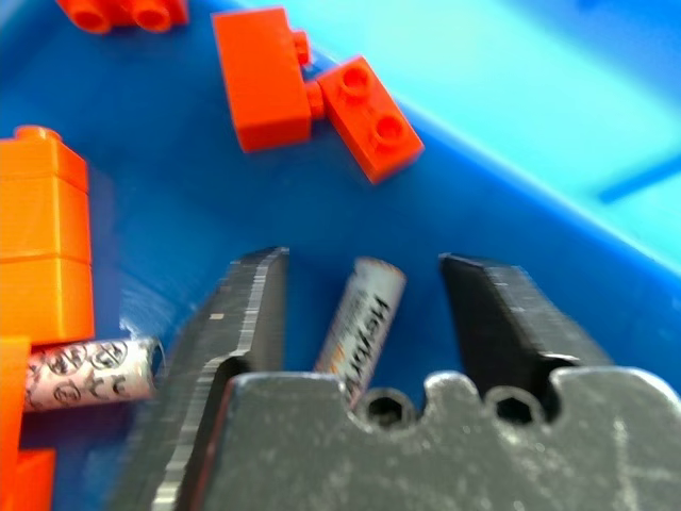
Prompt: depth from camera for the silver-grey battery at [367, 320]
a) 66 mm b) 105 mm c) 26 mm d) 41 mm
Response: b

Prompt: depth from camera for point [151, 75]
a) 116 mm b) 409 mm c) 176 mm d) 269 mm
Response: a

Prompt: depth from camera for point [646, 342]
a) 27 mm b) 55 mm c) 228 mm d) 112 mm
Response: d

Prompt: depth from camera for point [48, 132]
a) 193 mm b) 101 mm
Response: b

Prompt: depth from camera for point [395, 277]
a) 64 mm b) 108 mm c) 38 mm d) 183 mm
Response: b

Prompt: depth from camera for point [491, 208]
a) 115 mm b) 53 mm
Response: a

